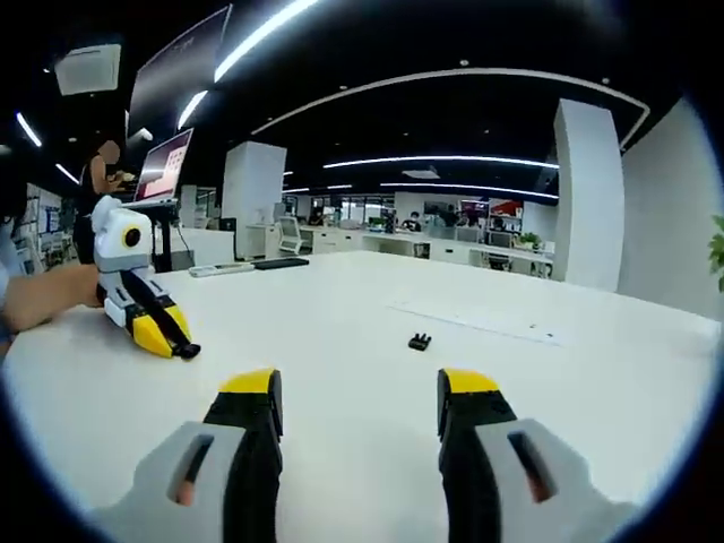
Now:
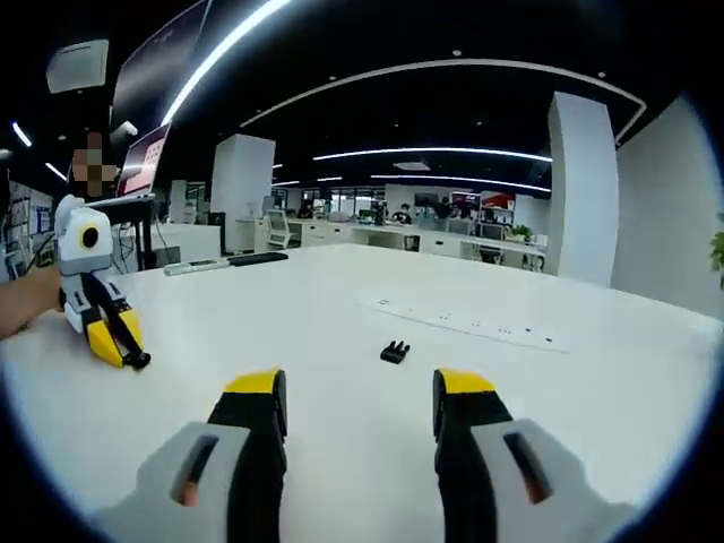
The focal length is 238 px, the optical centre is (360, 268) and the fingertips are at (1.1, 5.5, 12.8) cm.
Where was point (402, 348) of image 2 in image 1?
[425, 338]
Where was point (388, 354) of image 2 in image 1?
[415, 343]
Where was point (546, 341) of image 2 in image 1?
[548, 336]
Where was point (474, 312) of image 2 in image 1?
[485, 312]
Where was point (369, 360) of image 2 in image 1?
[390, 354]
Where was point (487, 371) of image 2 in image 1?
[491, 370]
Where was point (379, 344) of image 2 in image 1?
[404, 337]
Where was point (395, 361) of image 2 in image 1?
[420, 348]
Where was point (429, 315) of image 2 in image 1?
[446, 314]
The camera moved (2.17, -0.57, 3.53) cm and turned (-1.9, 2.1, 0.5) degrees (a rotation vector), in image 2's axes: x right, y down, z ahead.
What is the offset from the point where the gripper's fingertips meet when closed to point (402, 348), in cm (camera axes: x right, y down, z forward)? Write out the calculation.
Same point in image 1: (425, 338)
Lens distortion: too large to triangulate
Depth by eye ≈ 20.7 cm
Right of the camera ≈ 3.8 cm
Down from the camera ≈ 7.3 cm
From the fingertips = (right, down, depth) - fingertips = (3.8, 7.3, 20.7) - (1.1, 5.5, 12.8) = (2.7, 1.8, 7.9) cm
If I closed now, would that point be between the fingertips? no
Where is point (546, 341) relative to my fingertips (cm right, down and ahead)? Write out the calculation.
Same point in image 1: (548, 336)
Lens distortion: noticeable, but triangulation still works here
With the camera's turn undone = (548, 336) rotated by (1.9, -2.1, -0.5) degrees = (533, 324)
Shift in y = 324 - 341 = -17 px
Pixels from centre = 324 - 268 = 56 px
Depth = (focal length · move down - pixels from centre · move ahead) / shift = (238 · (-0.57) - 56 · 3.53) / (-17) = (-135.66 - 197.68) / (-17) = -333.34 / (-17) = 19.6 cm
Right of the camera ≈ 20.8 cm
Down from the camera ≈ 8.1 cm
From the fingertips = (right, down, depth) - fingertips = (20.8, 8.1, 19.6) - (1.1, 5.5, 12.8) = (19.7, 2.6, 6.8) cm
If I closed now, would that point be between the fingertips? no
